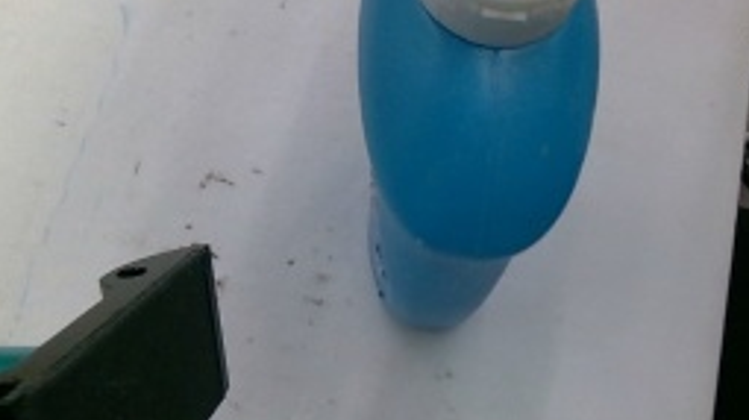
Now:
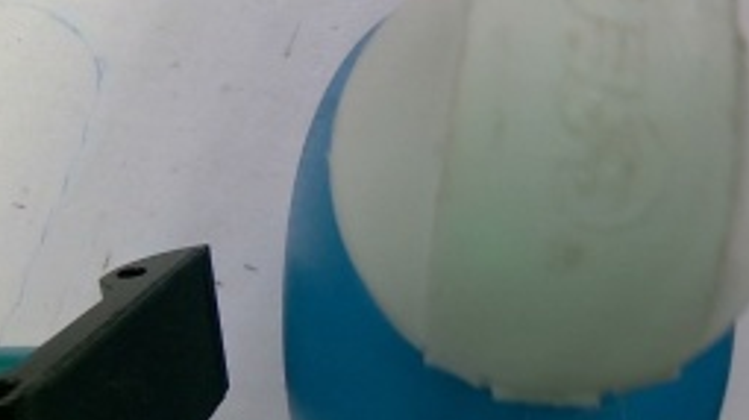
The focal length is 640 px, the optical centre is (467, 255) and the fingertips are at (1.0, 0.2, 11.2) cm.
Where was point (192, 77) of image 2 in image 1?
[204, 23]
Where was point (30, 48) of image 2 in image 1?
out of view
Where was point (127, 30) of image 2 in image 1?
out of view
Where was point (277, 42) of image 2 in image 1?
out of view
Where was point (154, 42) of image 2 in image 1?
out of view
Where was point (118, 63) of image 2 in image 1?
[142, 11]
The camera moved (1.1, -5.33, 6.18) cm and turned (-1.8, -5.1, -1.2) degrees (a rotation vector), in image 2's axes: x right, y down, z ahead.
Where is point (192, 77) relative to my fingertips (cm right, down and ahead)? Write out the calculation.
Match in image 1: (204, 23)
Lens distortion: small
Corrected for the turn = (204, 23) rotated by (1.8, 5.1, 1.2) degrees = (271, 3)
Shift in x = 271 - 192 = 79 px
Pixels from centre = 271 - 467 = -196 px
Depth = (focal length · move right - pixels from centre · move ahead) / shift = (640 · 1.1 - (-196) · 6.18) / 79 = (704 - (-1211.28)) / 79 = 1915.28 / 79 = 24.2 cm
Right of the camera = (x - centre x) · depth / focal length = (192 - 467) · 24.2 / 640 = -10.4 cm
Down from the camera = (y - centre y) · depth / focal length = (77 - 255) · 24.2 / 640 = -6.7 cm
From the fingertips = (right, down, depth) - fingertips = (-10.4, -6.7, 24.2) - (1.0, 0.2, 11.2) = (-11.4, -6.9, 13.0) cm
Between the fingers? no
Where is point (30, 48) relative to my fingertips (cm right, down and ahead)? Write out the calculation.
Match in image 1: out of view, so can't triangulate
Depth by eye ≈ 24.5 cm
Right of the camera ≈ -16.9 cm
Down from the camera ≈ -8.0 cm
From the fingertips = (right, down, depth) - fingertips = (-16.9, -8.0, 24.5) - (1.0, 0.2, 11.2) = (-17.9, -8.2, 13.3) cm
Between the fingers? no
